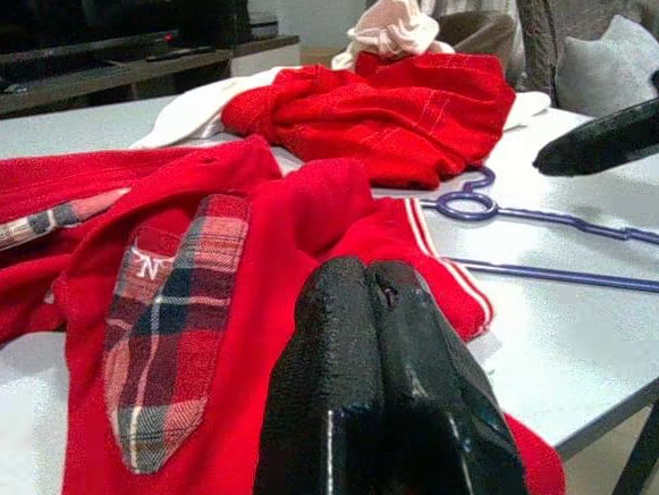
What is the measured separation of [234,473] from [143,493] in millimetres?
30

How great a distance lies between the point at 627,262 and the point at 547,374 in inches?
4.76

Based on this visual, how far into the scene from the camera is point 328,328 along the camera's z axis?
67mm

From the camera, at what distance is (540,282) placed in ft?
0.87

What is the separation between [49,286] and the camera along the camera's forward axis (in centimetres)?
22.8

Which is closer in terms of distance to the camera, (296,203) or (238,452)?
(238,452)

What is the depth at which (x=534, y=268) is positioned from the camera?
27.4 cm

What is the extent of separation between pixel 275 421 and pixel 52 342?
0.22m

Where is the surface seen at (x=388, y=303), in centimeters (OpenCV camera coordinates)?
(1.0, 0.9, 7.7)

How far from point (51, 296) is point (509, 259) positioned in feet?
0.86

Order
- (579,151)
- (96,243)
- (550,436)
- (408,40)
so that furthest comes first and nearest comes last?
(408,40), (579,151), (96,243), (550,436)

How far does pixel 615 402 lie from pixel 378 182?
0.24m

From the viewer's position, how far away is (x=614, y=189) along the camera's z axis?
374 mm

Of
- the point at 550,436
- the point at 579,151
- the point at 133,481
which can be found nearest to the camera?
the point at 133,481

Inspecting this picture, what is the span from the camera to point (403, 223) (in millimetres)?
302

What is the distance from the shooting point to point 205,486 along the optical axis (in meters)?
0.14

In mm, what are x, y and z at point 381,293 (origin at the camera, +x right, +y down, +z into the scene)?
(9, 8, 81)

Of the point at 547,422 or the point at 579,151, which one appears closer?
the point at 547,422

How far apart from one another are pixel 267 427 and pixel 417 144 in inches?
14.10

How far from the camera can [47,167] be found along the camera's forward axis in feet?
0.79

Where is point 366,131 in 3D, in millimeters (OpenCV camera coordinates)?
(33, -104, 413)

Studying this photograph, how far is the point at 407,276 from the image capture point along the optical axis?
86 millimetres

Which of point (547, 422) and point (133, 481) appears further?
point (547, 422)
